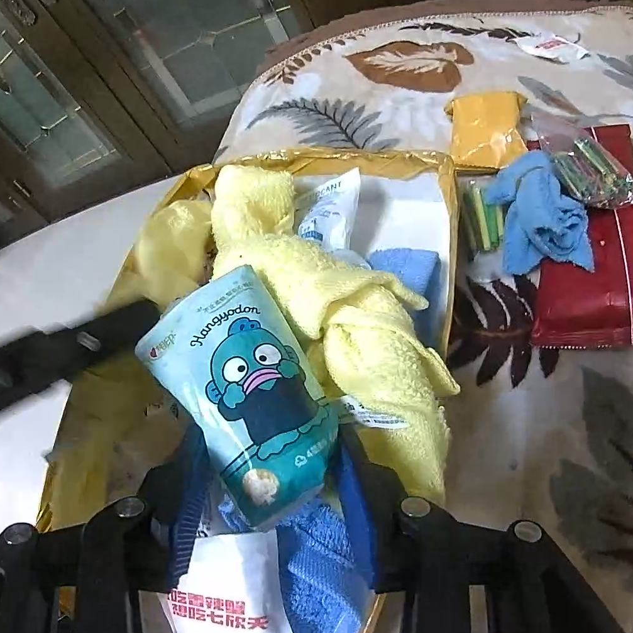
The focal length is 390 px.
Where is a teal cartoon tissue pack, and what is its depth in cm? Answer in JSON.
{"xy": [249, 386], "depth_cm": 11.4}
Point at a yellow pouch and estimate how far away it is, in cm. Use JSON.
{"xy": [485, 129], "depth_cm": 19.4}
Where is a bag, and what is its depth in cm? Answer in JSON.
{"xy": [330, 212], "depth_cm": 20.3}
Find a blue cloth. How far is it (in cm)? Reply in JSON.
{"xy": [539, 223], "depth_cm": 14.2}
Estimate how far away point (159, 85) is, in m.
0.984
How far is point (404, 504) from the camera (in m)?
0.078
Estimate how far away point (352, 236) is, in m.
0.225
